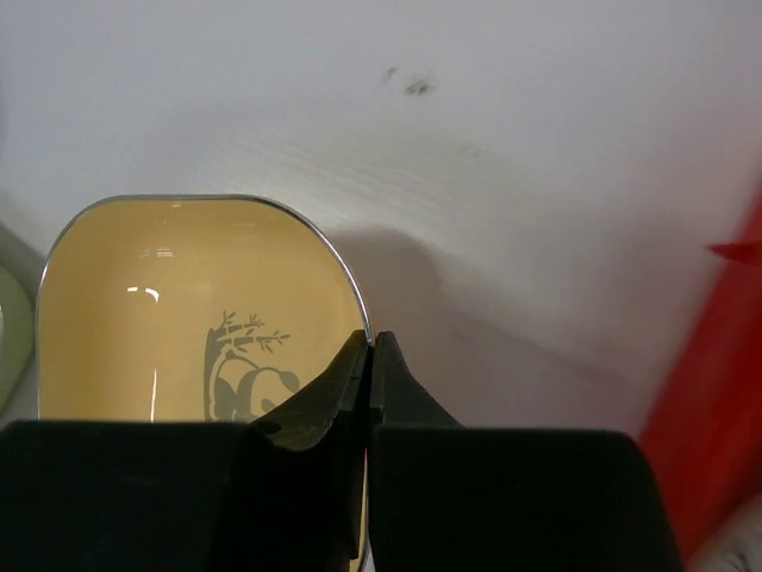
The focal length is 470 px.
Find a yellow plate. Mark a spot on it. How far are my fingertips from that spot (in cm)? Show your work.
Where the fingertips would meet: pixel (373, 342), depth ≈ 14.9 cm
Yellow plate: pixel (188, 309), depth ≈ 18.8 cm
Forward = object depth − fingertip depth = 18.8 − 14.9 = 3.9 cm
Right of the fingertips ≈ -7.6 cm
Down from the fingertips ≈ -0.8 cm
Straight-line distance = √(forward² + right² + down²) = √(3.9² + (-7.6)² + (-0.8)²) = 8.6 cm
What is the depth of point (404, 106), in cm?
22.2
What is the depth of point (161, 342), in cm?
19.2
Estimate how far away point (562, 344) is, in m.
0.209
